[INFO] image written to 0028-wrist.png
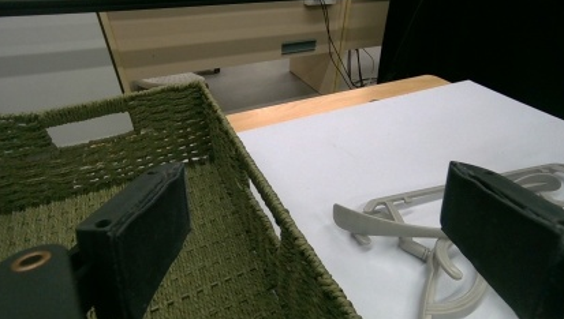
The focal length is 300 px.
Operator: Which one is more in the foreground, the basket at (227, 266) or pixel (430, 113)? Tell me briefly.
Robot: The basket at (227, 266), I think.
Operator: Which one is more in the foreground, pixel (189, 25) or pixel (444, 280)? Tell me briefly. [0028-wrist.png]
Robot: It looks like pixel (444, 280) is nearer.
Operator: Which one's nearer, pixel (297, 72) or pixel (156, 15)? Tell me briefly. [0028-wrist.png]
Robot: Pixel (156, 15), by the look of it.
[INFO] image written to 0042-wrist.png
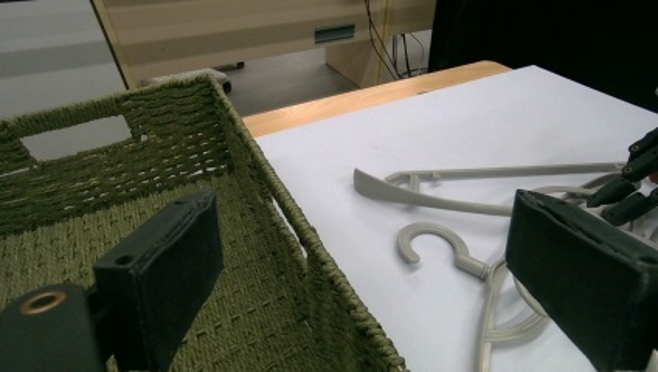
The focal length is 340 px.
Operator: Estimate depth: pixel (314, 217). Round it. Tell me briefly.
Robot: That's 1 foot.
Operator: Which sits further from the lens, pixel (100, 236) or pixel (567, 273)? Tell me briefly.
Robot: I think pixel (100, 236).
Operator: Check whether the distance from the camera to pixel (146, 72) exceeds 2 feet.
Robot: Yes.
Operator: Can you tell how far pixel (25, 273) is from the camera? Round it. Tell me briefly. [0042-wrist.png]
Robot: Roughly 1 foot.
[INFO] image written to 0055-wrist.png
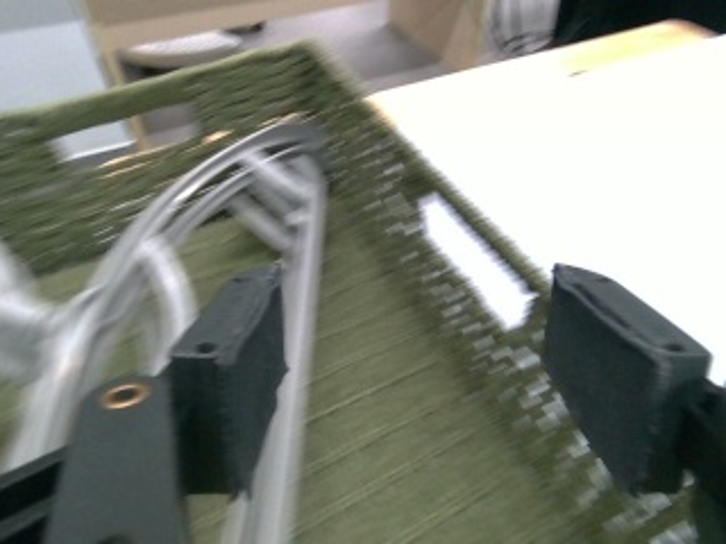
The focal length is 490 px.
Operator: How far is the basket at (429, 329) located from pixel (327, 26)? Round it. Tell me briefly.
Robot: My estimate is 7 feet.
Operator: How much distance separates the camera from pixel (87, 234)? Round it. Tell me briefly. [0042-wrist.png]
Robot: The camera is 1 foot from pixel (87, 234).
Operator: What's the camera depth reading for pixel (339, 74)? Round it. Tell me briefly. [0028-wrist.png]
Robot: About 6 feet.
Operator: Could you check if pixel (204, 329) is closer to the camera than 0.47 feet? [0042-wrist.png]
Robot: No.
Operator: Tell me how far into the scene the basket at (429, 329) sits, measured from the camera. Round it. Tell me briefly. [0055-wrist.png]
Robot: Estimated at 1 foot.
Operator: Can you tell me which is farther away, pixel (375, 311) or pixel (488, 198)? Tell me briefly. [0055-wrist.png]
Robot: My answer is pixel (488, 198).
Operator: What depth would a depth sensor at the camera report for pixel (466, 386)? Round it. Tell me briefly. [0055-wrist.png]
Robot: 1 foot.
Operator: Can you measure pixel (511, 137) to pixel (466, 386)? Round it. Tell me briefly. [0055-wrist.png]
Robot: I'd say 1 foot.
